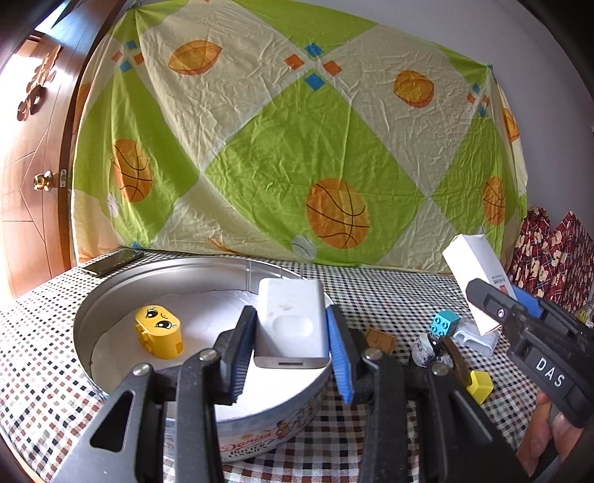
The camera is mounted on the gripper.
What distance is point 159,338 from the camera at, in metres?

0.179 metres.

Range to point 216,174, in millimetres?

463 millimetres.

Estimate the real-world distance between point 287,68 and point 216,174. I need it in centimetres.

30.0 centimetres.

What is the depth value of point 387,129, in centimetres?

44.1 centimetres.

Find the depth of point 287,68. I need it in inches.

15.3 inches.

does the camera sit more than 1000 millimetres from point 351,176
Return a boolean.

False

